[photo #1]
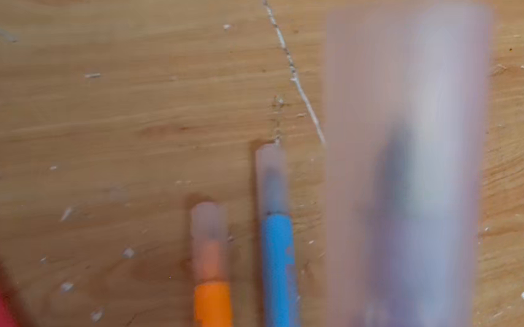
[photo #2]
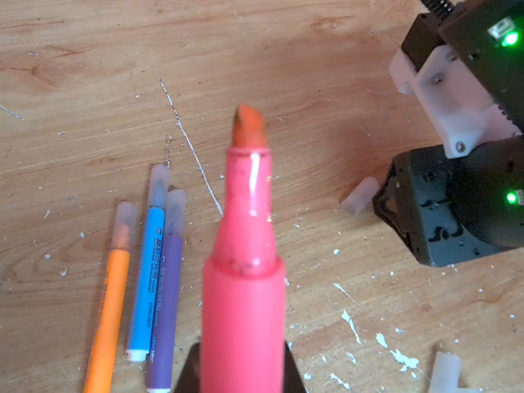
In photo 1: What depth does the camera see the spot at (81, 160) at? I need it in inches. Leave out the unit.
9.1

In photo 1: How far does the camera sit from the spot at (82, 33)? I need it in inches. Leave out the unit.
10.3

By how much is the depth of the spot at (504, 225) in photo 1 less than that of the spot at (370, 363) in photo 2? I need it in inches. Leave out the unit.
2.3

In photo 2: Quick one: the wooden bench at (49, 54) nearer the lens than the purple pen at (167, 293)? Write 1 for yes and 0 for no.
0

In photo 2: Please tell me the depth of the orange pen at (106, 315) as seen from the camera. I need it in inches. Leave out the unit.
9.0

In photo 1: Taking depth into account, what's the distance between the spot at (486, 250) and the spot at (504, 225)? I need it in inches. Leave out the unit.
0.7

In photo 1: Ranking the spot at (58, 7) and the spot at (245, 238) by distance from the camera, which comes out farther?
spot at (58, 7)

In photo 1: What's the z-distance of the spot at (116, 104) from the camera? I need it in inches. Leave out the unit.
9.6

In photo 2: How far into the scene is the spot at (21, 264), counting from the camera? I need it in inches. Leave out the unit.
9.5

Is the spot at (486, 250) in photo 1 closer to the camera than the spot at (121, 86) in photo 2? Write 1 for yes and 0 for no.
1

